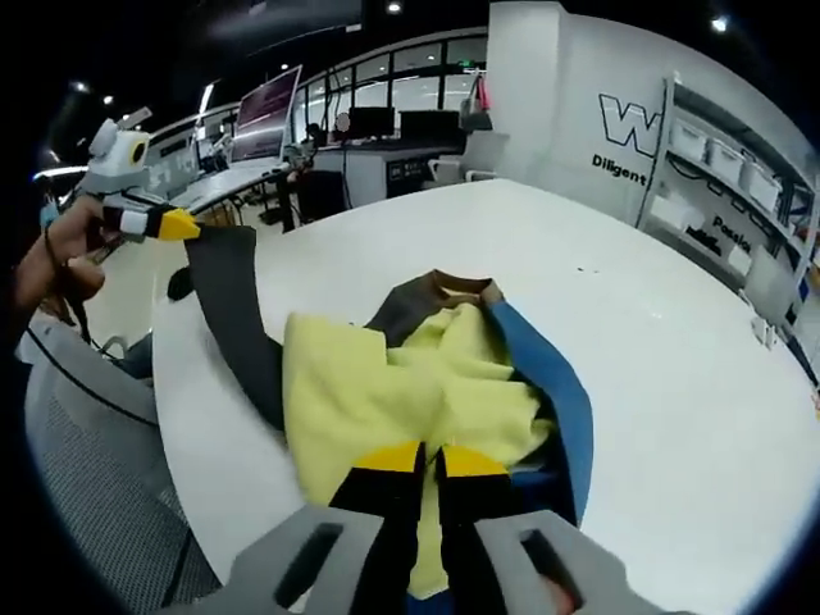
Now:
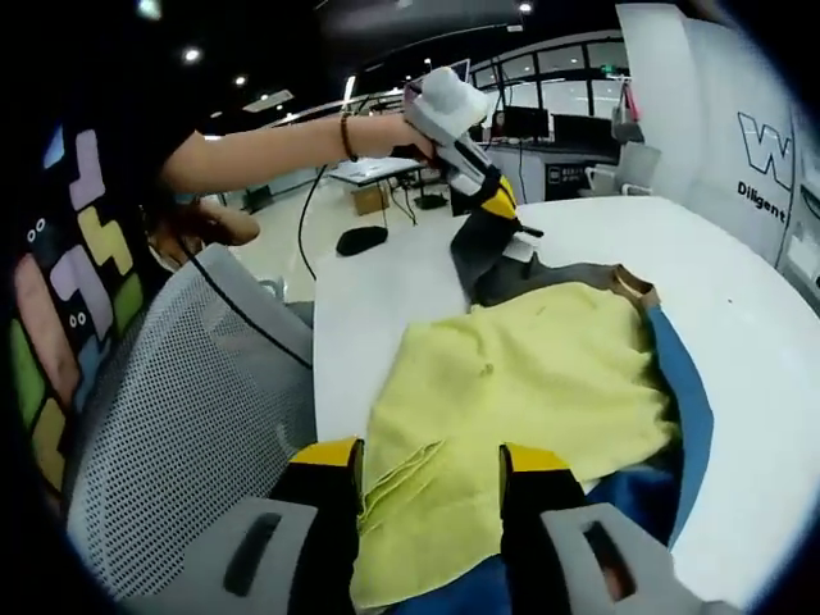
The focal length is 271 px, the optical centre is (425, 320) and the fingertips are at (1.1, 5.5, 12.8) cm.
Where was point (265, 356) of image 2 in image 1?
[116, 428]
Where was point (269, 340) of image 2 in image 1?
[116, 409]
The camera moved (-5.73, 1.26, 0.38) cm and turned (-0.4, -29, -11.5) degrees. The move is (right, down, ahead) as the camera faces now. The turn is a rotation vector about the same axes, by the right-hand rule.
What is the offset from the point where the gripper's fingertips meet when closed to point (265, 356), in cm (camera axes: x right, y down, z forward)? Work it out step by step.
Match in image 1: (116, 428)
Lens distortion: too large to triangulate
Estimated depth ~ 22.0 cm
Right of the camera ~ -14.9 cm
Down from the camera ~ 3.4 cm
Offset = (right, down, depth) - fingertips = (-14.9, 3.4, 22.0) - (1.1, 5.5, 12.8) = (-16.0, -2.1, 9.2) cm
If I closed now, would that point be between the fingertips? no
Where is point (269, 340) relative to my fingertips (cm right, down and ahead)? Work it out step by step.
Match in image 1: (116, 409)
Lens distortion: too large to triangulate
Estimated depth ~ 23.3 cm
Right of the camera ~ -15.2 cm
Down from the camera ~ 1.9 cm
Offset = (right, down, depth) - fingertips = (-15.2, 1.9, 23.3) - (1.1, 5.5, 12.8) = (-16.3, -3.6, 10.5) cm
If I closed now, would that point be between the fingertips? no
